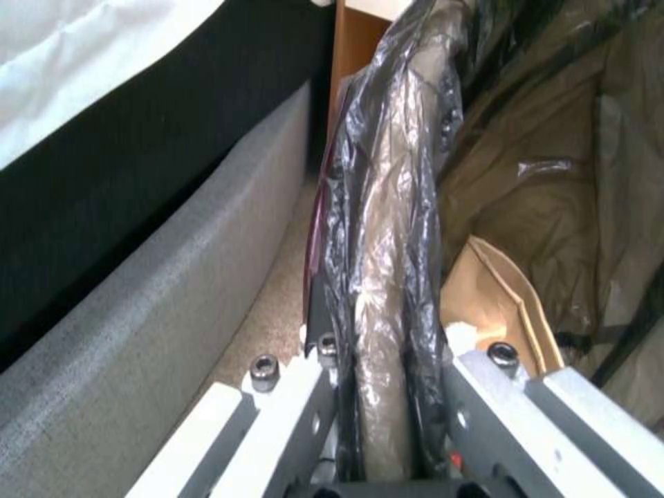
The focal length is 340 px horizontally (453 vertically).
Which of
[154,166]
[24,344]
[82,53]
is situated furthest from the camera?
[154,166]

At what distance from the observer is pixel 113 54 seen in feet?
0.66

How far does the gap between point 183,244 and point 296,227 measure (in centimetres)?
31.2

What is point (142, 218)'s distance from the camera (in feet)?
1.07

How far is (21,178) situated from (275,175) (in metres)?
0.33

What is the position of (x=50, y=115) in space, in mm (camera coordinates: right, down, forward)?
(-159, -58, 189)

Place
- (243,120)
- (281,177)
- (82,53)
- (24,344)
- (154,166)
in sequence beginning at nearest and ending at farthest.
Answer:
(82,53) → (24,344) → (154,166) → (243,120) → (281,177)

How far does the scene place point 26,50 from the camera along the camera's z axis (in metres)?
0.17

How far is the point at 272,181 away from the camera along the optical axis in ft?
1.66

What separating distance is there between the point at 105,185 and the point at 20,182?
62 mm

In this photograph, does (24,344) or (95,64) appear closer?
(95,64)

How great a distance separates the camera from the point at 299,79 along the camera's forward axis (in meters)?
0.55

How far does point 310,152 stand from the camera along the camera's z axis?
694 mm

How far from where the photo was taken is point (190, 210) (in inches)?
14.46

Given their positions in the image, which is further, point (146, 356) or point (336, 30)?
point (336, 30)

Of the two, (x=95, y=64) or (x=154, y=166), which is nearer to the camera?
(x=95, y=64)

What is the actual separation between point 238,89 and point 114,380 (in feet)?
0.88

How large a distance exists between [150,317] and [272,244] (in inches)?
10.43

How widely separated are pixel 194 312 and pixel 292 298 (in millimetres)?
201

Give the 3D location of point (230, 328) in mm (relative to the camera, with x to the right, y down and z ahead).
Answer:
(-143, 83, 480)

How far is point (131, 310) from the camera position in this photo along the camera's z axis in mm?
300

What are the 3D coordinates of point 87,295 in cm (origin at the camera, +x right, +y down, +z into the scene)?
(-21.2, 2.9, 29.1)

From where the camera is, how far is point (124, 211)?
301 millimetres
